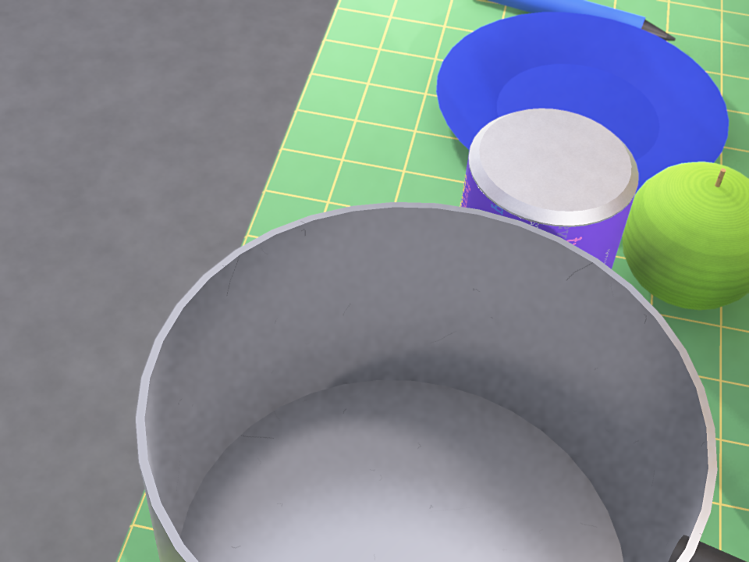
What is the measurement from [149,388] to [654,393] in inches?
7.56

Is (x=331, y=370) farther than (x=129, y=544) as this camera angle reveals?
Yes

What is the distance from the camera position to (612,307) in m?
0.46

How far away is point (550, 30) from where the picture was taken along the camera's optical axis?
2.388 ft

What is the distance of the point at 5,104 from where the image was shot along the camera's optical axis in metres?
2.03

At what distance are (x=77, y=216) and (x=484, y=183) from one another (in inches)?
57.73

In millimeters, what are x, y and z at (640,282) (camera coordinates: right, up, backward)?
(133, -1, -580)

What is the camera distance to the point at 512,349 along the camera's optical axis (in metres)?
0.51

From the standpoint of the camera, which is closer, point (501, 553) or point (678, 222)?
point (501, 553)

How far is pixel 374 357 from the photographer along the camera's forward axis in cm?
53.4

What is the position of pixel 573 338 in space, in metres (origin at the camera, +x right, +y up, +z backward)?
(0.083, -0.024, -0.484)

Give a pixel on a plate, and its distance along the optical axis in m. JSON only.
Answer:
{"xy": [588, 83], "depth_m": 0.708}

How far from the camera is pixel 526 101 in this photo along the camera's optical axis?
0.69m

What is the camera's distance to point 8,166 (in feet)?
6.32

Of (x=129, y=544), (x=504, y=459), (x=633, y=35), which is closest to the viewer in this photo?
(x=129, y=544)

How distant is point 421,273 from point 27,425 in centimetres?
121.6

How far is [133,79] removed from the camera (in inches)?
82.60

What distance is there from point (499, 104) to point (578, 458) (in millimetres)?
252
